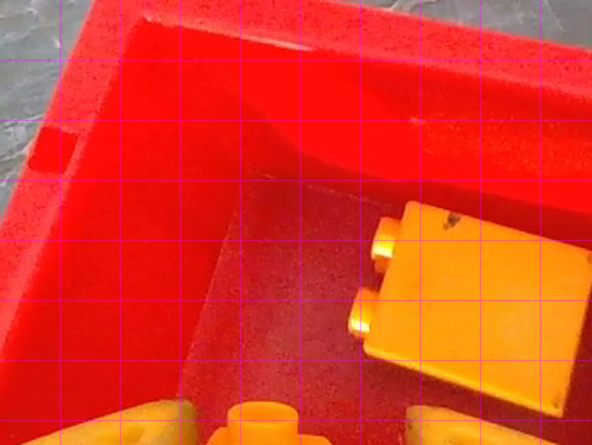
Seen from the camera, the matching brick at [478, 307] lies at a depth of 13.6 cm.
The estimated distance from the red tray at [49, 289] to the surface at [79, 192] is 1.5 cm.
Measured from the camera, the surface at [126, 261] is 12.7 cm away.
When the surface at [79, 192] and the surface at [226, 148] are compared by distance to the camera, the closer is the surface at [79, 192].
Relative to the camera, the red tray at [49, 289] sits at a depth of 10.7 cm.
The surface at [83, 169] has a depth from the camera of 10.8 cm.
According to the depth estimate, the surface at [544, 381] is 13.1 cm from the camera.
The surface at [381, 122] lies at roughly 12.2 cm from the camera.
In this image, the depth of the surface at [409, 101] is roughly 11.1 cm.
